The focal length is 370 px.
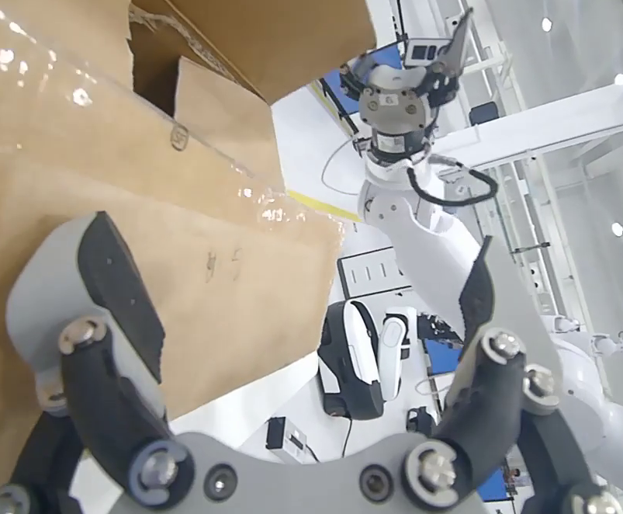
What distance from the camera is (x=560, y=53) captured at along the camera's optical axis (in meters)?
5.902

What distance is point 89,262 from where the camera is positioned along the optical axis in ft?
0.296

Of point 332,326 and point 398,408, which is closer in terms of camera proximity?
point 332,326

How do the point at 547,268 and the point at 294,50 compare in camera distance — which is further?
the point at 547,268

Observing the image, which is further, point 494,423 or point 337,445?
point 337,445

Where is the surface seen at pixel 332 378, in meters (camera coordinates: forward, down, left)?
(2.292, 0.726, -0.126)

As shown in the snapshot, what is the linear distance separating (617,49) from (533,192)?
263.7cm

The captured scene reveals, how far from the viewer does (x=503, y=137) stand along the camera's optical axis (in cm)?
619.1

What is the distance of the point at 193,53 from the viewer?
26.3 cm

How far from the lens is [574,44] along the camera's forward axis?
563.4 cm

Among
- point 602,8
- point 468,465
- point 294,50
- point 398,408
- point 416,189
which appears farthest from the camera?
point 602,8

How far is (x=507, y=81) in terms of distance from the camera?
6.509 metres

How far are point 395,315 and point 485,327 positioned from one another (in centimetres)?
235.5

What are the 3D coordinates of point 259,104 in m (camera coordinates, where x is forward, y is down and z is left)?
(0.349, -0.149, 0.050)

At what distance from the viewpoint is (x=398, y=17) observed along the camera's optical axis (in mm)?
3218

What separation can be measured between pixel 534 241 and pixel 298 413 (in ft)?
21.776

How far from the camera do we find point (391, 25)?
3352 mm

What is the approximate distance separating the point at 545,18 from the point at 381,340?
6789mm

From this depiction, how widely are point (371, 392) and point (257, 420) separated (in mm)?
1822

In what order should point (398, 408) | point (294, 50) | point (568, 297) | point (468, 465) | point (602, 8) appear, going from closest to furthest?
point (468, 465), point (294, 50), point (398, 408), point (602, 8), point (568, 297)

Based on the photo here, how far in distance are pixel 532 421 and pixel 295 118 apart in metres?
3.460

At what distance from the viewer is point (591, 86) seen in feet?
18.265

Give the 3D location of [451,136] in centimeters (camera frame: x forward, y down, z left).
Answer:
(657.8, -217.2, -253.5)
